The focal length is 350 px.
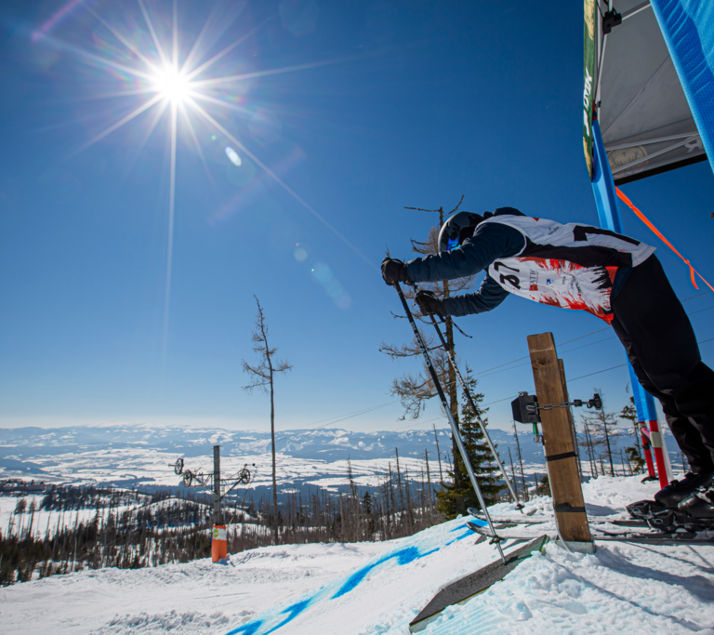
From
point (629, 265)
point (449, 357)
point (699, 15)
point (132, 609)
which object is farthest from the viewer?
point (132, 609)

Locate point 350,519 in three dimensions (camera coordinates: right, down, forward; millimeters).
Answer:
(-860, 28697, 49344)

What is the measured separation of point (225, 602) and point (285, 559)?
3.36 meters

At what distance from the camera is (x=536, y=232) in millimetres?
2107

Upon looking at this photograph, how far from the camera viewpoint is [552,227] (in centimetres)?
212

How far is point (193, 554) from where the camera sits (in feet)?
186

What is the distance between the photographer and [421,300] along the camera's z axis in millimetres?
2949

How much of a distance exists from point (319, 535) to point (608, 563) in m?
60.7

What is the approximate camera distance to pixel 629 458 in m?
26.8

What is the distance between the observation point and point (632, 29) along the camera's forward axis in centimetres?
524

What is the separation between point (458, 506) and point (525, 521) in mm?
9462

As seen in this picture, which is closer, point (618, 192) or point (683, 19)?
point (683, 19)

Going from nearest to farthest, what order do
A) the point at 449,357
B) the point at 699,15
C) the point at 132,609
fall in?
the point at 699,15 < the point at 449,357 < the point at 132,609

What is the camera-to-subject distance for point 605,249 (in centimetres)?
204

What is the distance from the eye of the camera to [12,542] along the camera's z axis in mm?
57938

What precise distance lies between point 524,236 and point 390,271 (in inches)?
33.3

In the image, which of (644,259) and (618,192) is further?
(618,192)

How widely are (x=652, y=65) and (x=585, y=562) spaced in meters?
7.55

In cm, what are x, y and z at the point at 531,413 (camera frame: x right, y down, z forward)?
(118, 65, 235)

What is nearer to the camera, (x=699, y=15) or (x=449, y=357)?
(x=699, y=15)

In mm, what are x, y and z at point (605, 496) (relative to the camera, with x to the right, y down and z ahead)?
(2807, 2015, 3916)

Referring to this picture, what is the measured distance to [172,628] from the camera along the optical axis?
352 centimetres

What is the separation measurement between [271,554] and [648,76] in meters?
12.0
